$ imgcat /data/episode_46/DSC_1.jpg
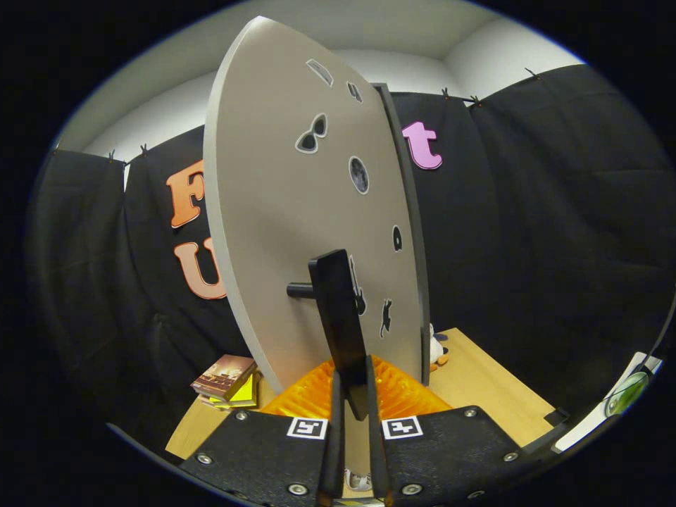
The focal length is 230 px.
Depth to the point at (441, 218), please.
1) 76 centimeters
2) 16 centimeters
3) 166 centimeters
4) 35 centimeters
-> 1
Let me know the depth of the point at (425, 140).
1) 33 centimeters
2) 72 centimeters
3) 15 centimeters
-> 2
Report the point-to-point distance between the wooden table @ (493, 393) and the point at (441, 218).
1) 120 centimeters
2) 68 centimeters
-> 2
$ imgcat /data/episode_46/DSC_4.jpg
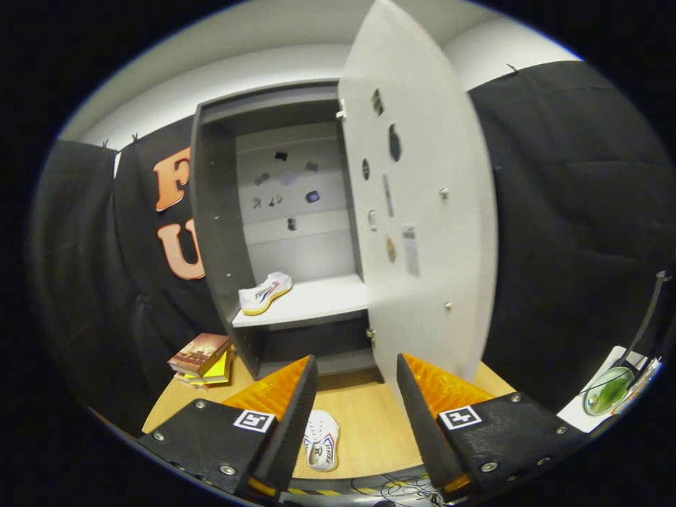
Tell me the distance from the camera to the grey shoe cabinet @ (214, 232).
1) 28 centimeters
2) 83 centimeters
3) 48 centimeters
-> 3
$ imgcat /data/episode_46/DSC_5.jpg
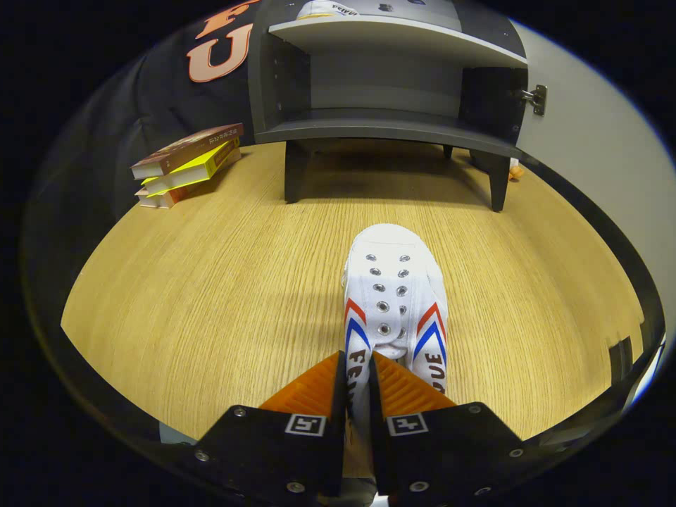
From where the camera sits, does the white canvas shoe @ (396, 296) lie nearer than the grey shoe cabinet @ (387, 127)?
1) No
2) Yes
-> 2
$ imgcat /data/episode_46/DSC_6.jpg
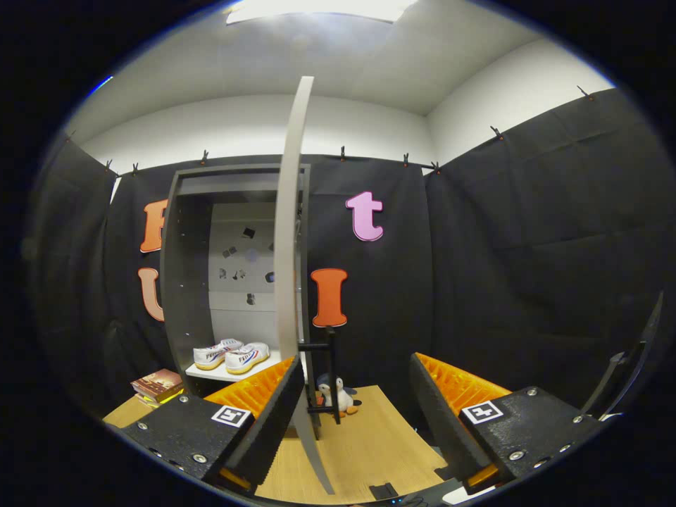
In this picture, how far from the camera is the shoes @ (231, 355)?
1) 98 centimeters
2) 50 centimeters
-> 2
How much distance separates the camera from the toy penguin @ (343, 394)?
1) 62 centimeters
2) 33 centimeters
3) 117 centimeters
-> 1
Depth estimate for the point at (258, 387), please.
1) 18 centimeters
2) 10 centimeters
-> 2
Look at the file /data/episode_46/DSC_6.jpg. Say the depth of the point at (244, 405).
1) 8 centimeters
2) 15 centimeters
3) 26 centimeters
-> 1
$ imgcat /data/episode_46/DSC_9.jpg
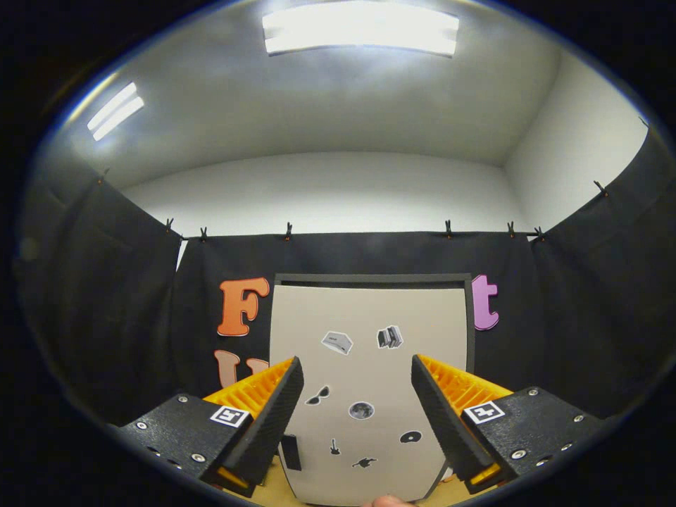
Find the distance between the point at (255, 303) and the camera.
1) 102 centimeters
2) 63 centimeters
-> 1
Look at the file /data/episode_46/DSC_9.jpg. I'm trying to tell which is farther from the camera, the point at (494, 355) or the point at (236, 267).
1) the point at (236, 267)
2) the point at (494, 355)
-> 1
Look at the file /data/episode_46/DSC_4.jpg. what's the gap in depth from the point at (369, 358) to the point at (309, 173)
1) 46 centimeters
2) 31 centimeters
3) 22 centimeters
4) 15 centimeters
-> 4
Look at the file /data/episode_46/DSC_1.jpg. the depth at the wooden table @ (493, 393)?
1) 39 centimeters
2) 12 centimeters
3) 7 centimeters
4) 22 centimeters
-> 1
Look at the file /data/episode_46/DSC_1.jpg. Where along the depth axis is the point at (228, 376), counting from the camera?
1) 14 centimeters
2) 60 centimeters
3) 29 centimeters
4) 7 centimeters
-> 2
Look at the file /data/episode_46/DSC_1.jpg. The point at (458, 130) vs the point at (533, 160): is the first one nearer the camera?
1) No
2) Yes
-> 1
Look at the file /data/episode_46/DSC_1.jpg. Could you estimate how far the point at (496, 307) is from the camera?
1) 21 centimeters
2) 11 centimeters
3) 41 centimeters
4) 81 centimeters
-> 4
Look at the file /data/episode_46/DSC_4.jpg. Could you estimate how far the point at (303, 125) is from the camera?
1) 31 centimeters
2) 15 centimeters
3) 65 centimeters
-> 3
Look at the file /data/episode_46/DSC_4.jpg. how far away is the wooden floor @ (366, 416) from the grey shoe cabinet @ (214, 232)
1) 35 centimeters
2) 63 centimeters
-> 2
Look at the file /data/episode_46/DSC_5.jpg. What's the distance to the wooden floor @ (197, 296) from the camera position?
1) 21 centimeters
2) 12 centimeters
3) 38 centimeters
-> 1
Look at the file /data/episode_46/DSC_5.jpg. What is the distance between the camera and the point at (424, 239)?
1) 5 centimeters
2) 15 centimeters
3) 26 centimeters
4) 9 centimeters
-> 3
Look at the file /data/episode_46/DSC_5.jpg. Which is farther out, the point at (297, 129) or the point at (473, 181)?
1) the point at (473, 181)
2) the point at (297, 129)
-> 1
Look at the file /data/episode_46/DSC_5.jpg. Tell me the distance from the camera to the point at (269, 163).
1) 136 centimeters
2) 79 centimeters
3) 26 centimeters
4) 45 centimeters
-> 4
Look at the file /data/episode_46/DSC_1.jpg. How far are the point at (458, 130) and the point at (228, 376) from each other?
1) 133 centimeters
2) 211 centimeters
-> 1
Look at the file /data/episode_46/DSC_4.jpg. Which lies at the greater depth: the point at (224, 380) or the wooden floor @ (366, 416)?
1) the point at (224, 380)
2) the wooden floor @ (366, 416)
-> 1
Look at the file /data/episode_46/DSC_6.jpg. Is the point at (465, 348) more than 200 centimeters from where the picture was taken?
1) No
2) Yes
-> 1
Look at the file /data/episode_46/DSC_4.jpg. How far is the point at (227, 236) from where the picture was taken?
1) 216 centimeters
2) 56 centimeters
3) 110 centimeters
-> 2
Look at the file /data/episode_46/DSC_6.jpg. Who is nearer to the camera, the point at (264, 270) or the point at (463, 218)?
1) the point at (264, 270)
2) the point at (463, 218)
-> 1
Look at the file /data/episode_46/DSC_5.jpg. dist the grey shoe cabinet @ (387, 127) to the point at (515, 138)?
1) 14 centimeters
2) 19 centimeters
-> 2
